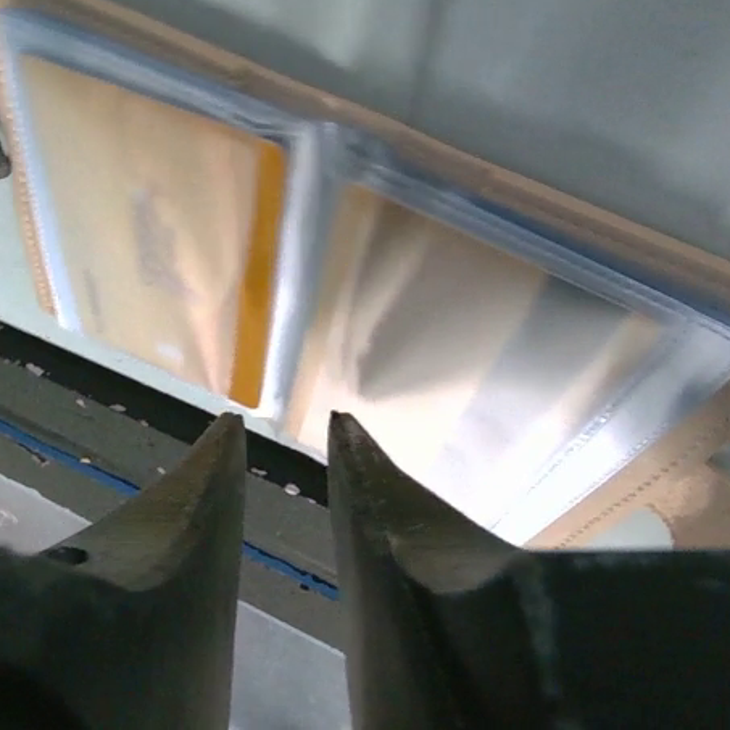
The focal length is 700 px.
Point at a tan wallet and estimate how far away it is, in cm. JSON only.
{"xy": [669, 481], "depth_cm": 13.8}
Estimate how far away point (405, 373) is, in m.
0.15
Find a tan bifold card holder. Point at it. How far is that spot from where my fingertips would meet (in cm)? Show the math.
Where the fingertips would meet: pixel (286, 426), depth ≈ 14.9 cm
Tan bifold card holder: pixel (332, 269), depth ≈ 13.8 cm
Ahead = object depth − fingertip depth = 13.8 − 14.9 = -1.1 cm
Right of the fingertips ≈ 0.9 cm
Down from the fingertips ≈ -3.2 cm
Straight-line distance = √(ahead² + right² + down²) = √((-1.1)² + 0.9² + (-3.2)²) = 3.5 cm
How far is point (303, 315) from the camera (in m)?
0.15
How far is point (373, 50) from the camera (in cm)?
10.4
